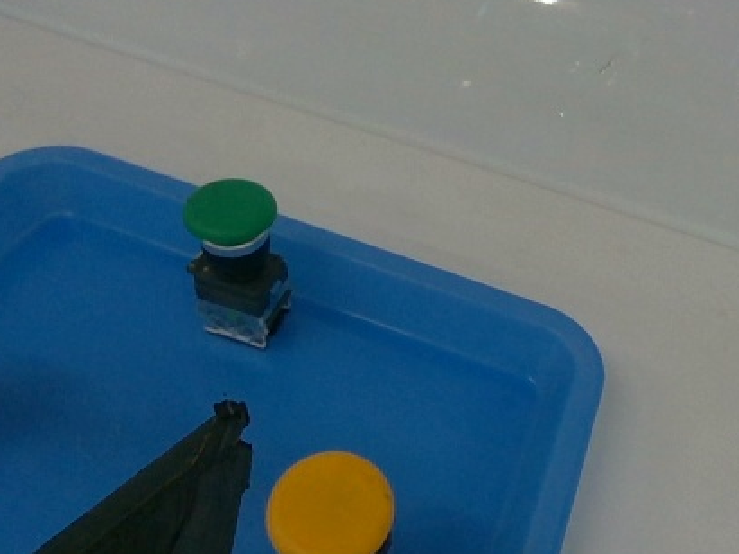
Aim at the yellow button near (329, 536) image vertical direction = Down.
end effector to the green button near (234, 259) axial = 19 cm.
the yellow button near (329, 536) distance from lens = 21 cm.
